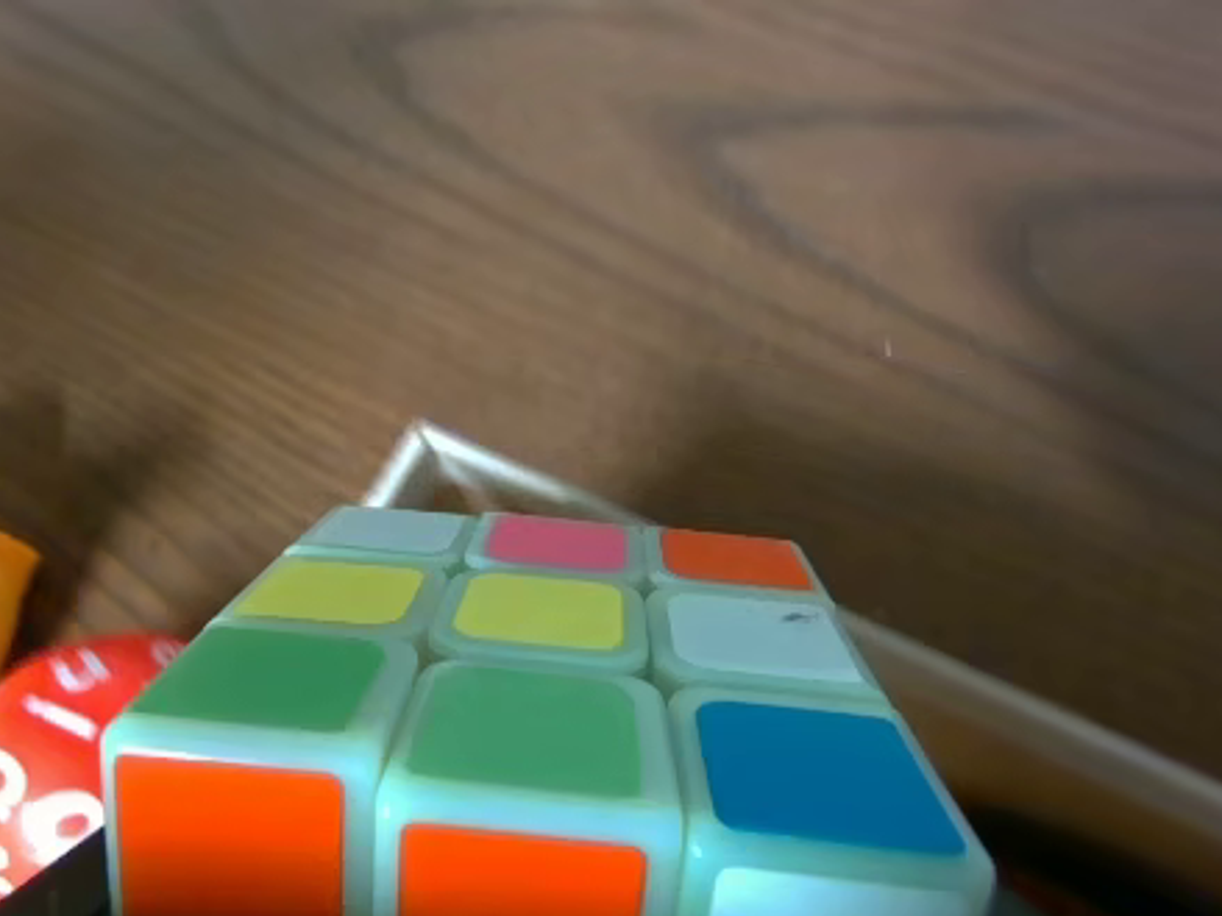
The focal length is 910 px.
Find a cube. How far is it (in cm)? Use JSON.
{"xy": [527, 806], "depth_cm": 5.9}
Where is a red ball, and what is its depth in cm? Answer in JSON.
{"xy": [26, 775], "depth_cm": 16.5}
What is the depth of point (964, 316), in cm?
23.0
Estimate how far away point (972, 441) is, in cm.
21.8
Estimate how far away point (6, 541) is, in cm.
23.5
